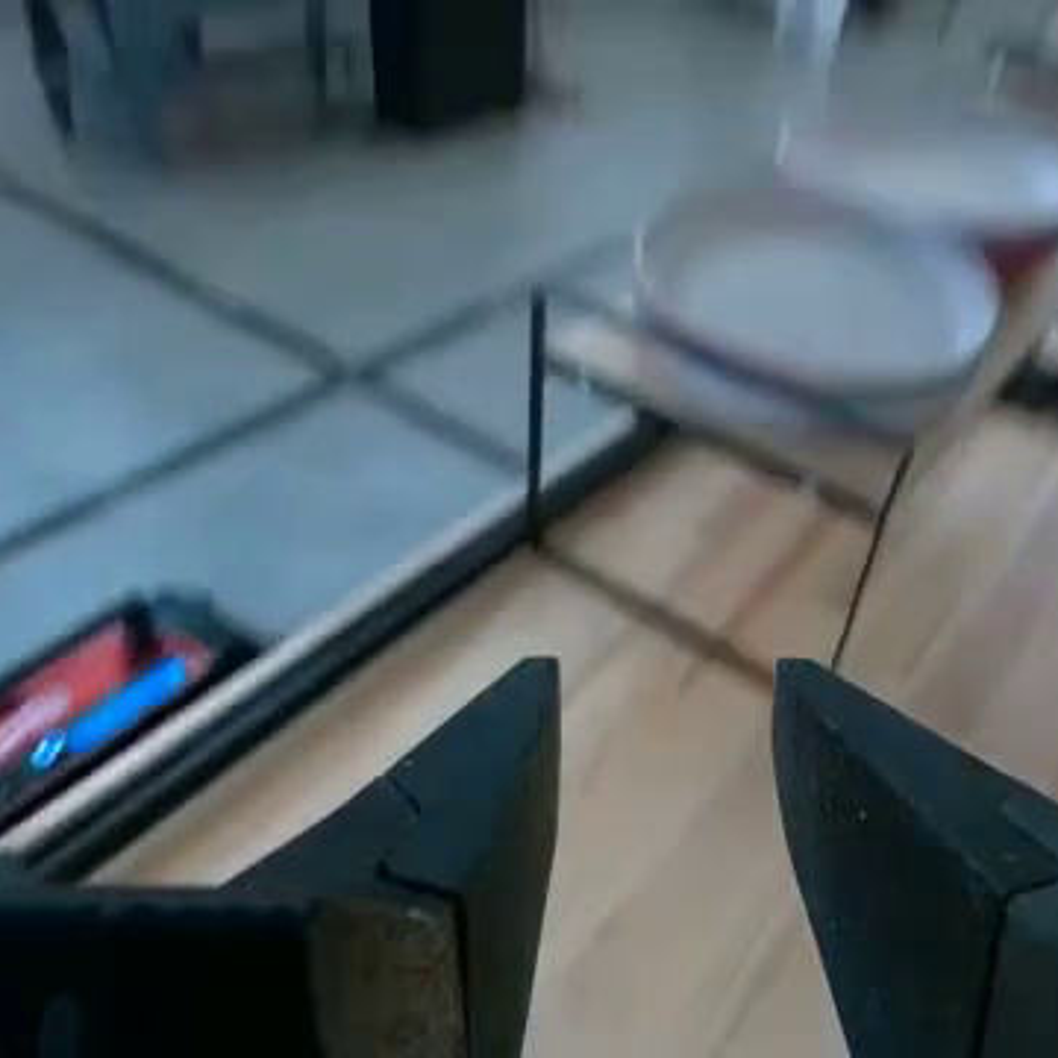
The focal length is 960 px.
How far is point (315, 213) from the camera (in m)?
3.168
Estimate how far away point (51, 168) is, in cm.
329.0
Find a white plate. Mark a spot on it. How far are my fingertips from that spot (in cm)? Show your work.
Where the fingertips would meet: at (679, 704), depth: about 11.0 cm
White plate: at (836, 310), depth: about 50.0 cm
Ahead = object depth - fingertip depth = 50.0 - 11.0 = 39.0 cm
Right of the fingertips: about 11.9 cm
Down from the fingertips: about -13.9 cm
Distance = sqrt(ahead^2 + right^2 + down^2) = sqrt(39.0^2 + 11.9^2 + (-13.9)^2) = 43.1 cm
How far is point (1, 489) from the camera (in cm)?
197.3
